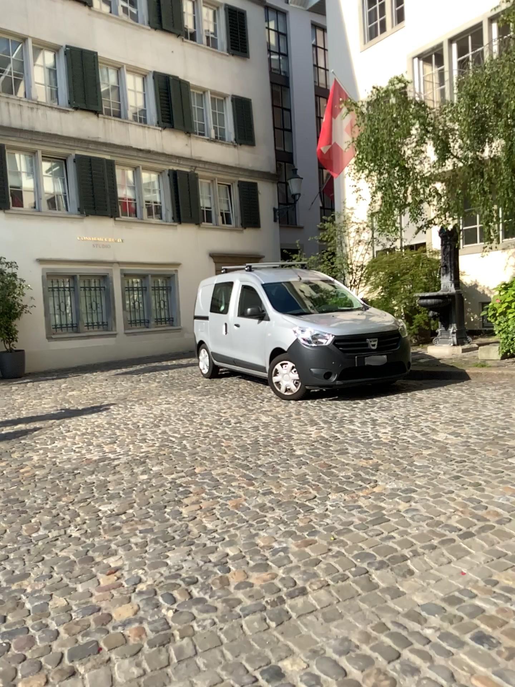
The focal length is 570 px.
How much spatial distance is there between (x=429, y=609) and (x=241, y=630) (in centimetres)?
79

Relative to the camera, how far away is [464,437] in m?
4.63

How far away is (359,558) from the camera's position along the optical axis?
2.86 m

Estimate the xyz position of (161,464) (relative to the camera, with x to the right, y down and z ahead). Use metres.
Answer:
(-0.81, 1.02, 4.73)

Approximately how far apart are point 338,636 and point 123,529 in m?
1.64

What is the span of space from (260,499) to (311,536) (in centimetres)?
68

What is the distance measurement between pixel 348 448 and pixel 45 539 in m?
2.39

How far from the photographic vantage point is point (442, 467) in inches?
157

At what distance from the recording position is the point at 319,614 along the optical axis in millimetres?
2424

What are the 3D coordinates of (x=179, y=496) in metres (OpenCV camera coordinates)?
(-0.54, 1.07, 3.93)

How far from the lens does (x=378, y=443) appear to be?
4715 mm

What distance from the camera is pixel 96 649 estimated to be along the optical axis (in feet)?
7.54

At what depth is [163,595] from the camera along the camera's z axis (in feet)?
8.72

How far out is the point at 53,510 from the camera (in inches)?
151

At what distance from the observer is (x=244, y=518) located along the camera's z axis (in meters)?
3.46

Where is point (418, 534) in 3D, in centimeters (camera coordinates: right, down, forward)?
(86, 103, 305)
